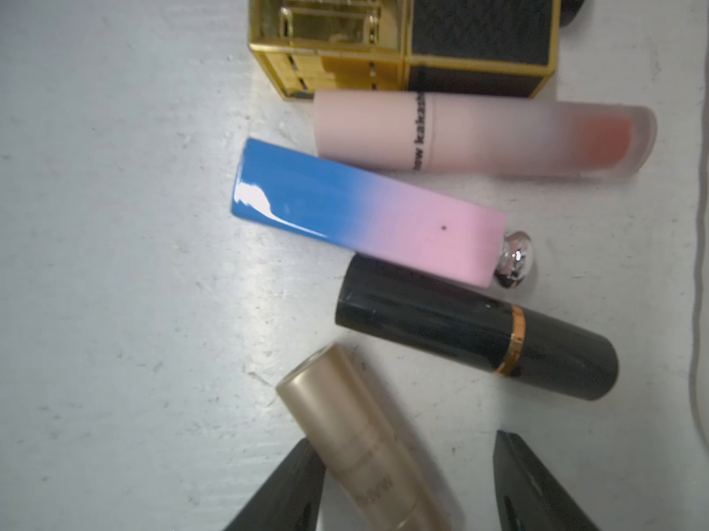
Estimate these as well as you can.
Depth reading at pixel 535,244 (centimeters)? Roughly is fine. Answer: 9 centimeters
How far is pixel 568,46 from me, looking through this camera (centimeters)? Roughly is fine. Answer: 9 centimeters
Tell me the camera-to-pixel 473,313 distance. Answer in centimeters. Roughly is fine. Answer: 8 centimeters
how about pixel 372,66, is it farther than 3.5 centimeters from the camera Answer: yes
